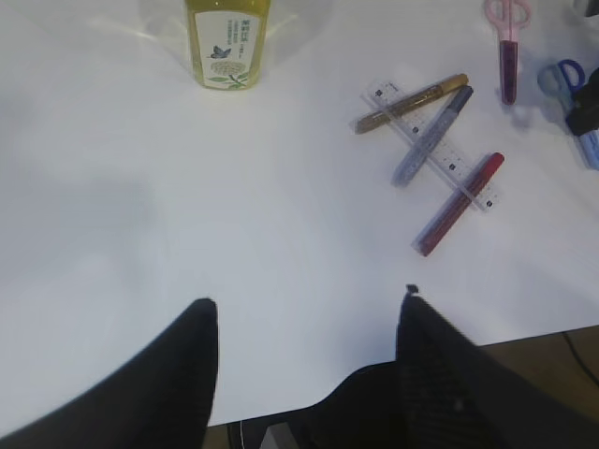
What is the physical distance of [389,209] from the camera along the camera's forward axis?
0.44 meters

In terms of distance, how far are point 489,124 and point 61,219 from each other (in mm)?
411

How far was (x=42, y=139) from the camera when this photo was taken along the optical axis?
39.4cm

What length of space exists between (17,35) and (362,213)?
344 millimetres

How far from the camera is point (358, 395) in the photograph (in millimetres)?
421

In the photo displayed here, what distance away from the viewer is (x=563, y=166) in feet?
1.57

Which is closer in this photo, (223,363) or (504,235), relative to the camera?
(223,363)

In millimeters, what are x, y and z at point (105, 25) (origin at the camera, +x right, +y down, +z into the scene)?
(-176, -166, 420)

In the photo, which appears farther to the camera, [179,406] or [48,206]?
[48,206]

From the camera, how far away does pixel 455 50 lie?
0.48 meters

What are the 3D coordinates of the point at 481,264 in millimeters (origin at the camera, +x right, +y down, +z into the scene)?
(174, 53, 444)

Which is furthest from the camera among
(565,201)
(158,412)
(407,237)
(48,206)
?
(565,201)

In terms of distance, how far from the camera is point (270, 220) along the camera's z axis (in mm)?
415

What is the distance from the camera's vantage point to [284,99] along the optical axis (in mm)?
437

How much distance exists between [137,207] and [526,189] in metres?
0.38

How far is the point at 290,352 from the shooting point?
0.40m

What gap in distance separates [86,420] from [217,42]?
0.31 m
